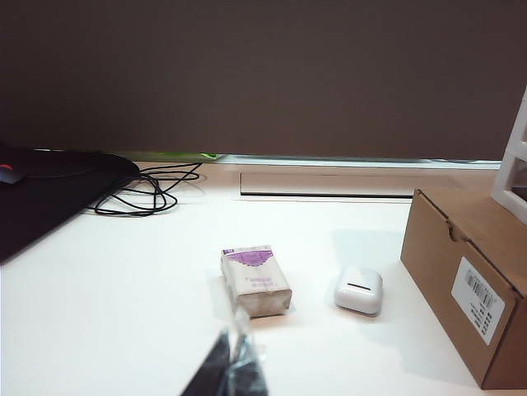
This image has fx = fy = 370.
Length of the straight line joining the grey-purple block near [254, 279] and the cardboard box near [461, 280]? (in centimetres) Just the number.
17.9
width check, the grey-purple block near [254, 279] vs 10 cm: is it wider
Nope
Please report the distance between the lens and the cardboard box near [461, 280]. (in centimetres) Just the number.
31.9
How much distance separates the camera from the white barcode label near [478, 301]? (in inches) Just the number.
11.7
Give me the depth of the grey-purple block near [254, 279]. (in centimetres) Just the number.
35.0
